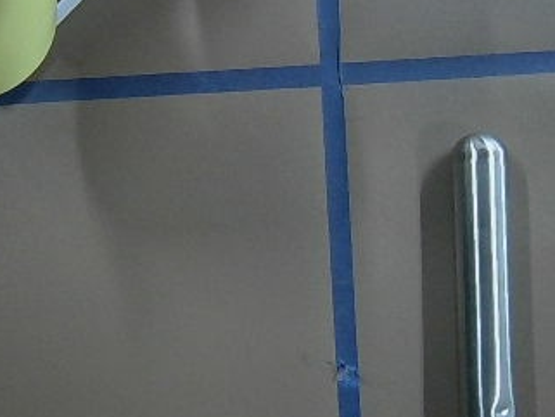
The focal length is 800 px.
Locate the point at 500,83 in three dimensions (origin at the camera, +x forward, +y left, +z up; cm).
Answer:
(35.5, -9.8, 5.5)

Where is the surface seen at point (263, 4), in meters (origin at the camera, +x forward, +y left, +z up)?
(0.356, 0.006, 0.090)

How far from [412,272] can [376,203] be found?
3.5 centimetres

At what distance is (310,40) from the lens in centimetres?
35.6

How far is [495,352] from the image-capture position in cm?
34.1

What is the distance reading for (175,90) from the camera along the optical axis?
1.173 ft

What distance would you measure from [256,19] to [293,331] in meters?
0.139

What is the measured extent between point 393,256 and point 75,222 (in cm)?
14.2

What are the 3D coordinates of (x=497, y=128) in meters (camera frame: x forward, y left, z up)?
(0.356, -0.097, 0.035)

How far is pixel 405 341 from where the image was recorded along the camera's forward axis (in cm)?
35.7

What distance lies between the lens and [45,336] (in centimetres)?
35.9

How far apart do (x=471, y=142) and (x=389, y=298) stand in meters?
0.077

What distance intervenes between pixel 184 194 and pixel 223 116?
0.127 ft

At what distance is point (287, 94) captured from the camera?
356mm

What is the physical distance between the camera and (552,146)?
1.166 feet

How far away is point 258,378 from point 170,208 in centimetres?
8.5

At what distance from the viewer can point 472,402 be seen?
344 mm

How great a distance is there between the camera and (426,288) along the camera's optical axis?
0.357m
